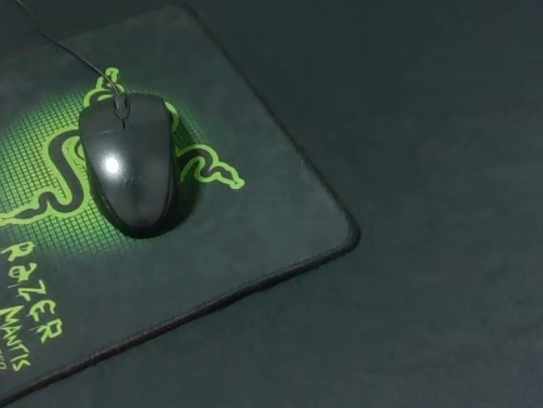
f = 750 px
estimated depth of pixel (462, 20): 0.58 m.
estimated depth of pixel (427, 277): 0.43 m.
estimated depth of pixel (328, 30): 0.57 m.
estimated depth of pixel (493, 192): 0.47 m.
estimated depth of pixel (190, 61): 0.55 m.
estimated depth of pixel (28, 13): 0.59 m.
